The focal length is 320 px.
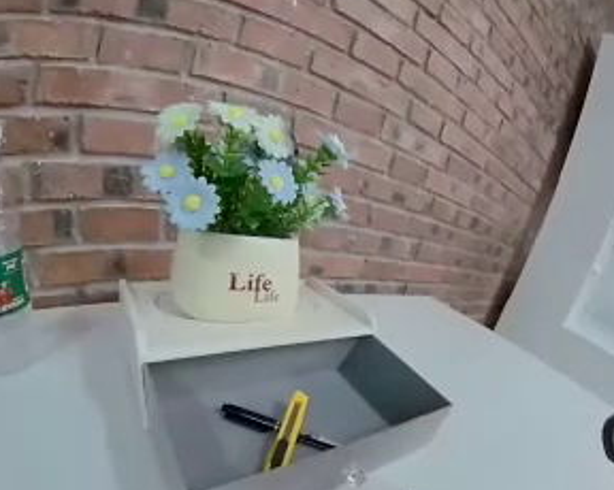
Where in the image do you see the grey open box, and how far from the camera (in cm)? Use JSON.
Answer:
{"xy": [286, 484], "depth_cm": 15.6}

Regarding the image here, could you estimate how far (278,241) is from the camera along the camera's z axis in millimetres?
296

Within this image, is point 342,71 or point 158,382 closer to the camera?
point 158,382

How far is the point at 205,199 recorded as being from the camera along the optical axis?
0.227 m

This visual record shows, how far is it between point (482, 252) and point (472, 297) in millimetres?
177

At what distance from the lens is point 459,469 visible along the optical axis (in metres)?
0.231

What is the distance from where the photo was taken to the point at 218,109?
226mm

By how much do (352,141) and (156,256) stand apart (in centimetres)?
39.9

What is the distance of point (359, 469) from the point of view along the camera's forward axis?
0.653 feet

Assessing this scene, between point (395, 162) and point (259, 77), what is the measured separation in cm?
33.4

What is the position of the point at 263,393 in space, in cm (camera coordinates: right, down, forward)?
(-4.5, 13.8, 28.5)

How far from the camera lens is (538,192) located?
1150 mm

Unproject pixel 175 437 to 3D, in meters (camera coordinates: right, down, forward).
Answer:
(-0.106, 0.139, 0.208)

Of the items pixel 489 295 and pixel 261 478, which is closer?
pixel 261 478

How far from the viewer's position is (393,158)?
27.49 inches

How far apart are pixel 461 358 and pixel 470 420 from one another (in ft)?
0.622

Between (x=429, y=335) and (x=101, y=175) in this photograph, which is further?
(x=429, y=335)

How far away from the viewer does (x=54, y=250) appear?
1.314 ft
